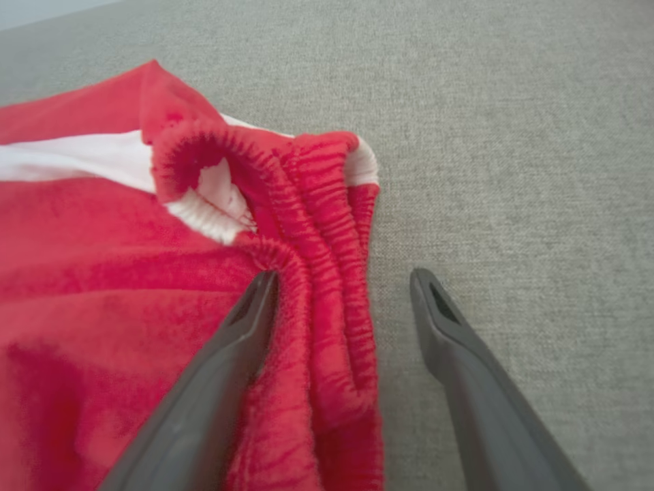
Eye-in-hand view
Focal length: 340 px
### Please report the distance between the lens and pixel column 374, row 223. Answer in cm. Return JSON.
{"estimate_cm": 11.6}

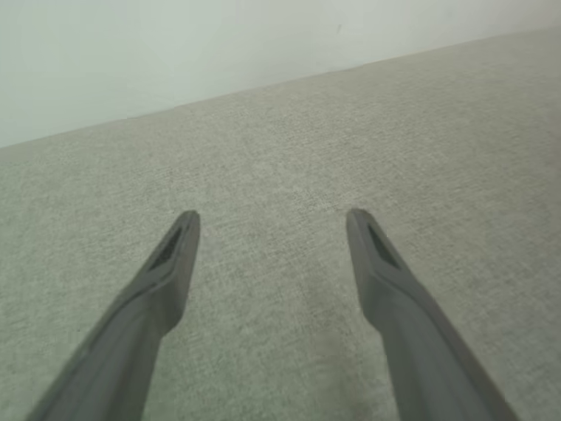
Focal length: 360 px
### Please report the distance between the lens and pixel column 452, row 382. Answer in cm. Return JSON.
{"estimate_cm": 6.1}

